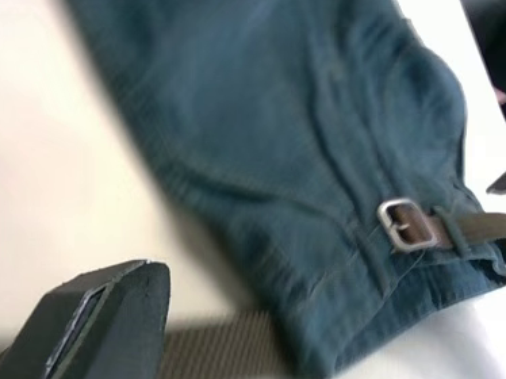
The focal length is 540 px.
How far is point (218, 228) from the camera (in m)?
0.247
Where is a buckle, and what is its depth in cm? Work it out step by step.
Location: (416, 224)
Edge pixels: (392, 199), (419, 249)
Size in pixels = sqrt((419 - 392)**2 + (249 - 199)**2) = 57 px
Real size ~ 3.7 cm
Distance = focal length * real size / size in pixels = 540 * 3.7 / 57 = 35.1 cm
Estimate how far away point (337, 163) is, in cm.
32.8
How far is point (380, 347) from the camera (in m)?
0.308
